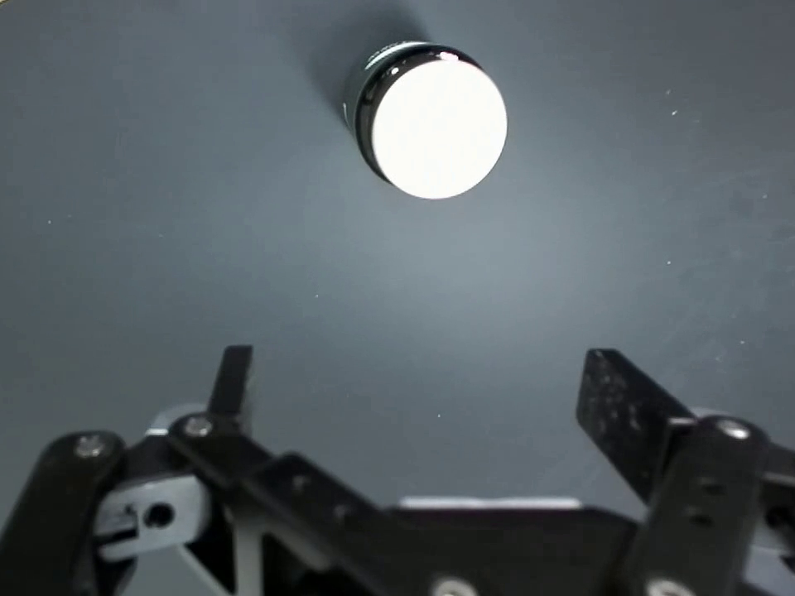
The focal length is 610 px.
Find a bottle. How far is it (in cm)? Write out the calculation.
Pixel: (437, 127)
Opposite edges: (373, 170), (479, 64)
Apparent size = √((479 - 373)² + (170 - 64)²) = 150 px
True size ≈ 5.8 cm
Depth = focal length × true size / apparent size = 610 × 5.8 / 150 = 23.6 cm
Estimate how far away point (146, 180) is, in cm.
37.1
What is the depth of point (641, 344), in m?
0.423
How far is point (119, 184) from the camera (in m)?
0.371
